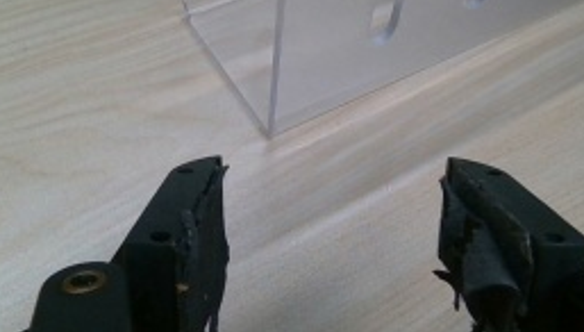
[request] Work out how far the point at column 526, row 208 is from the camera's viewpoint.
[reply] 81 millimeters
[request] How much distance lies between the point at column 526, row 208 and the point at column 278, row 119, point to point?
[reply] 93 millimeters
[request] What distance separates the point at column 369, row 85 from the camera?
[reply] 176 millimeters
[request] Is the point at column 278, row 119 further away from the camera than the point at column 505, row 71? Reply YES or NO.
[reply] NO
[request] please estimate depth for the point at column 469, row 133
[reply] 177 millimeters
